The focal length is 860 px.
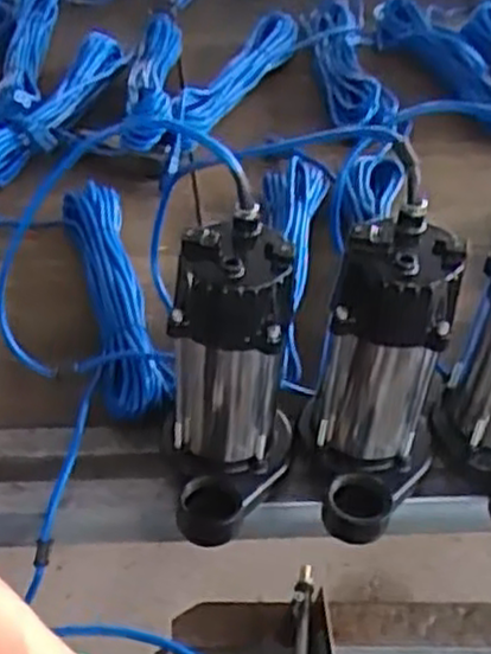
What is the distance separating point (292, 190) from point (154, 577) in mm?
887

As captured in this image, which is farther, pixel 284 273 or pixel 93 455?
pixel 93 455

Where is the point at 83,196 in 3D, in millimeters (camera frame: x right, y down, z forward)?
(-198, -158, 1049)

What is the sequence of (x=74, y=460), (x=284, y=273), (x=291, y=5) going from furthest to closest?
1. (x=291, y=5)
2. (x=74, y=460)
3. (x=284, y=273)

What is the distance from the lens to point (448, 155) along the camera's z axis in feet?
4.140

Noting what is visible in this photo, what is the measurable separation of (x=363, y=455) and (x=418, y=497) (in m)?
0.061

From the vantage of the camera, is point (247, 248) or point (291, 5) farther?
point (291, 5)

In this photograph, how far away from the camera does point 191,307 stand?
26.10 inches

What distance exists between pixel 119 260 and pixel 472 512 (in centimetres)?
44.4

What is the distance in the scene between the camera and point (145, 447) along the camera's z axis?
2.650 feet

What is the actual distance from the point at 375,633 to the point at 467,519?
0.532 ft

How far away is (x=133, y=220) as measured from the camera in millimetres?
1107

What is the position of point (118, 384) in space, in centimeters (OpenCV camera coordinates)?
(-12.6, 5.7, 84.2)

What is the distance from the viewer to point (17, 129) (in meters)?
1.157

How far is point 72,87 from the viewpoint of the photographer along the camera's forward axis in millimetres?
1241

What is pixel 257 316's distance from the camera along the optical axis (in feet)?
2.141

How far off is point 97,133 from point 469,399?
61.7 centimetres

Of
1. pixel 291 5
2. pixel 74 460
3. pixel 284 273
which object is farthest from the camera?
pixel 291 5

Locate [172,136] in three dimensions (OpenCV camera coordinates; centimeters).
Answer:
(-9.8, -24.5, 114.4)

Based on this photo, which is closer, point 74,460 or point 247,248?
point 247,248

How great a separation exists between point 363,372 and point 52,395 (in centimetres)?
30.7

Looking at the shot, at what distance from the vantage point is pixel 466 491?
2.634 feet

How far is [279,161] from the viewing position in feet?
3.795
